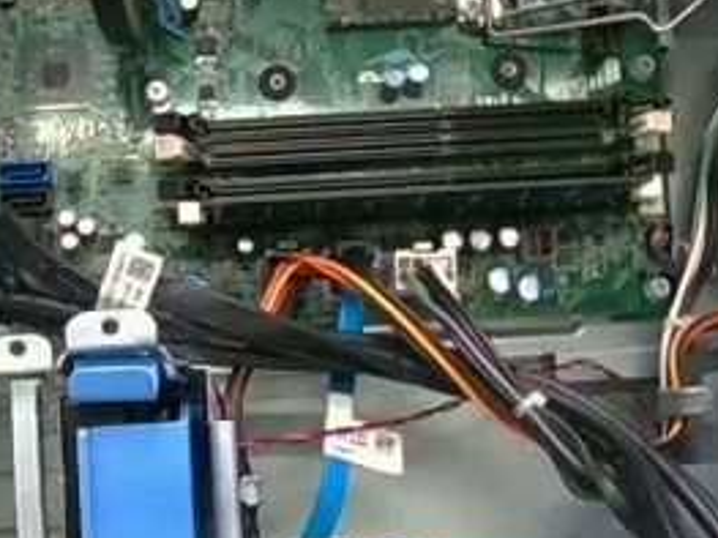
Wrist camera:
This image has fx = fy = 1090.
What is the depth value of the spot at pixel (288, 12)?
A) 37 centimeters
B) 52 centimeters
A
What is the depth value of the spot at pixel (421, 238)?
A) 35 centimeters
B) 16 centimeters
A
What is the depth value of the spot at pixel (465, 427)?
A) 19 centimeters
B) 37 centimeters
B
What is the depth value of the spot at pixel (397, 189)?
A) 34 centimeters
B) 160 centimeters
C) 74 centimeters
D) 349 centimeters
A
